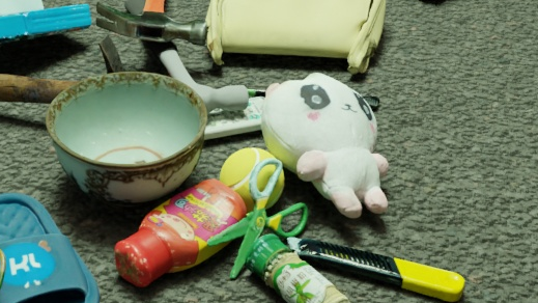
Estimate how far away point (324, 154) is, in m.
0.931
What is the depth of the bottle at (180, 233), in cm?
90.3
